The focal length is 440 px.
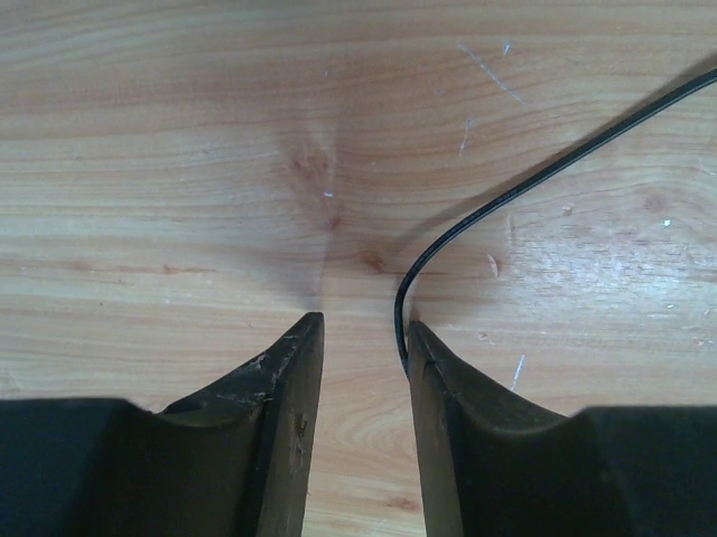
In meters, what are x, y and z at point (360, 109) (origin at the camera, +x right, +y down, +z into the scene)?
(-0.001, -0.042, 0.113)

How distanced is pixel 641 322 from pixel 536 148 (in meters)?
0.067

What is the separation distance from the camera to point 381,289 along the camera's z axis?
5.67 inches

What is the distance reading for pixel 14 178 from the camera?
14.7 cm

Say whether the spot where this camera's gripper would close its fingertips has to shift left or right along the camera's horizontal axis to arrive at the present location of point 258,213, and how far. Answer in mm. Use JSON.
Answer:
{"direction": "left", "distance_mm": 33}

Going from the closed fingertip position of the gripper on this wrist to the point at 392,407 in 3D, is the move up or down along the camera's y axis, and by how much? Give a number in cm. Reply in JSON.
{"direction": "down", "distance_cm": 3.6}

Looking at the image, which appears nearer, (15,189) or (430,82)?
(430,82)

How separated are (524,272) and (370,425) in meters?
0.097

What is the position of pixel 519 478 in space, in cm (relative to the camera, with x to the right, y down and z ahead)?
(1.8, 2.4, 5.0)

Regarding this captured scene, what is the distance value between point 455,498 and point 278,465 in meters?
0.034

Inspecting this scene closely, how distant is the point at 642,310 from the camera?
0.428ft

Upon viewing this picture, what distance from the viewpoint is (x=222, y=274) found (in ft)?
0.504

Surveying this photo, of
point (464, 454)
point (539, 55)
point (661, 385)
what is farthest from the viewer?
point (661, 385)

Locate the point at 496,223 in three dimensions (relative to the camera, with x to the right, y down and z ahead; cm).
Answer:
(3.7, -1.4, 12.4)

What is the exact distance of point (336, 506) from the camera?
23.0cm

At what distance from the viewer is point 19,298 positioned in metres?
0.182

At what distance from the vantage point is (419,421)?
0.381 ft

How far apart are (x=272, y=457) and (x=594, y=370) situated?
116 mm

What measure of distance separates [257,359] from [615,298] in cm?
10.5

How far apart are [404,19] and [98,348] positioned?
0.182m

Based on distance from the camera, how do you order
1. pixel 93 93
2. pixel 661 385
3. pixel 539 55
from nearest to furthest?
pixel 539 55 → pixel 93 93 → pixel 661 385

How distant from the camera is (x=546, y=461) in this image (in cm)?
4.3

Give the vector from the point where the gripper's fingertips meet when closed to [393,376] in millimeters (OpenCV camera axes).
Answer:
(12, 21, 17)

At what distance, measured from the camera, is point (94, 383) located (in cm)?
20.7

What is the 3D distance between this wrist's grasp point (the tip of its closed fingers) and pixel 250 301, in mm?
42

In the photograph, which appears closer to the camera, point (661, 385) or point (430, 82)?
point (430, 82)
